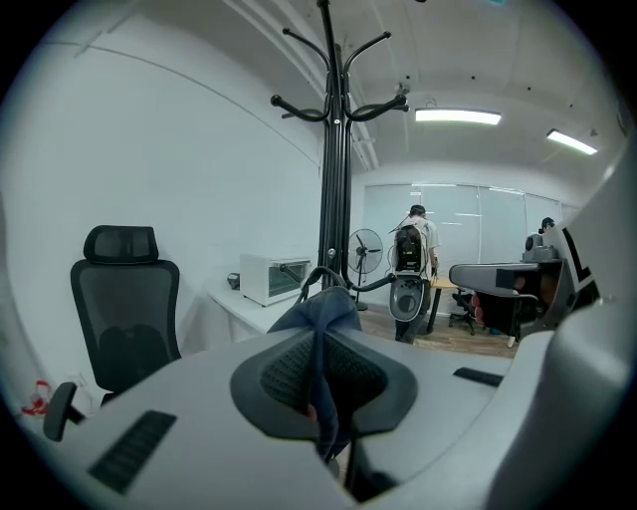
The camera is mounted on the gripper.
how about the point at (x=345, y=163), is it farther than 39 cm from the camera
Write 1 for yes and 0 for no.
0

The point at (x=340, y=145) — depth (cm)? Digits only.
23.8

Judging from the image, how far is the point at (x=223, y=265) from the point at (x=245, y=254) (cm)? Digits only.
29.2

